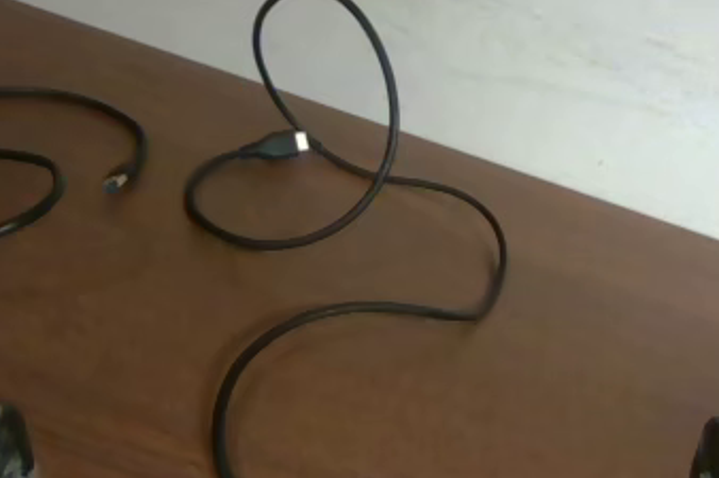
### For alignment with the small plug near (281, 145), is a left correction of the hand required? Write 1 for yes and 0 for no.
1

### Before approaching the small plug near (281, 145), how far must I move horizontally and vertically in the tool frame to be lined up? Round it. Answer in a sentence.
Go 0.07 m left and 0.12 m down.

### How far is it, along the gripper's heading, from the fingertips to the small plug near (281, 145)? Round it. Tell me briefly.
About 0.42 m, forward only.

